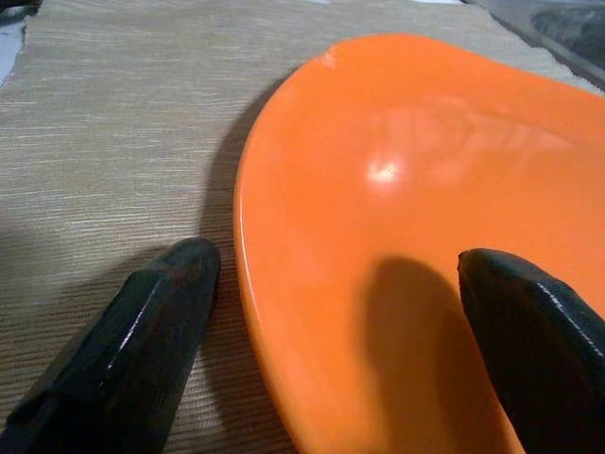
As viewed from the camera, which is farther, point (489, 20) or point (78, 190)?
point (489, 20)

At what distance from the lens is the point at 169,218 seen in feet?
0.384

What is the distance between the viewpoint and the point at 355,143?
14.6 cm

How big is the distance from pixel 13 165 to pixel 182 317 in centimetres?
9.4

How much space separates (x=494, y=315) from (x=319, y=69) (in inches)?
4.89

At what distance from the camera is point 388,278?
107 mm

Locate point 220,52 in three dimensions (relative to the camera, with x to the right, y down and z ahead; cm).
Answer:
(-4.3, -9.4, 20.0)

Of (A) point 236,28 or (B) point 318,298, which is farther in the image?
(A) point 236,28

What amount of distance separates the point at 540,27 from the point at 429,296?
0.389 meters

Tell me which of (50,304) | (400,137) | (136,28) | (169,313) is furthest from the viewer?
(136,28)

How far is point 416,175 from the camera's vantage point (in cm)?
14.3

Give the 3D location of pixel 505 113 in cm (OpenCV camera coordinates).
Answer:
(9.9, -5.7, 18.3)

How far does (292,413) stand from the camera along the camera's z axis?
0.072 metres

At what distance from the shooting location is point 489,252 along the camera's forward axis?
0.302 feet

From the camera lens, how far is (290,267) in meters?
0.096

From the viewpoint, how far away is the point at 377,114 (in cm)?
16.1

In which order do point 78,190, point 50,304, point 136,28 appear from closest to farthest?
1. point 50,304
2. point 78,190
3. point 136,28

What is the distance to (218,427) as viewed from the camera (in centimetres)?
8.2

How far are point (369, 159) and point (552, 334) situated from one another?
0.092m

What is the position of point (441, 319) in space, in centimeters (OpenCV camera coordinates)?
(3.7, 2.4, 10.1)

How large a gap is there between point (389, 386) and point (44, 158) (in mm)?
129

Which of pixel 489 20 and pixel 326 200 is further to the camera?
pixel 489 20
